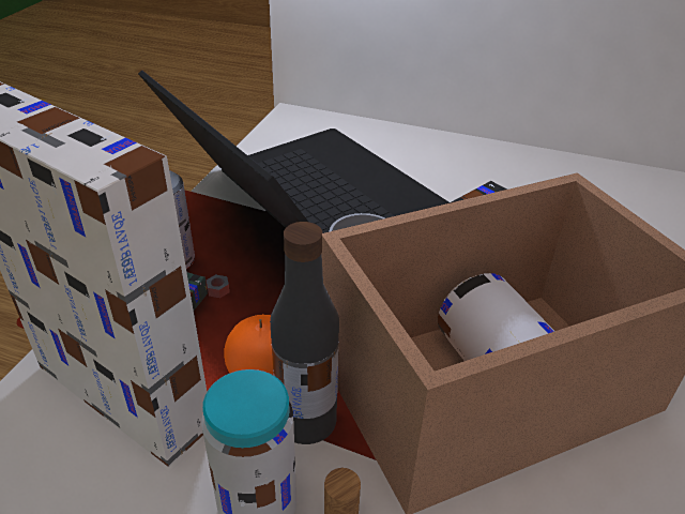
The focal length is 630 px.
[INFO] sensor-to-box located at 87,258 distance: 45.3 cm
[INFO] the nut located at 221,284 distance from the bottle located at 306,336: 29.2 cm
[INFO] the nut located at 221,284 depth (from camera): 77.9 cm
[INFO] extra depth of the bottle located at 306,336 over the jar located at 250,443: 7.1 cm
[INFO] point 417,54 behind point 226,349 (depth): 43.0 cm
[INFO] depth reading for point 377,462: 59.2 cm
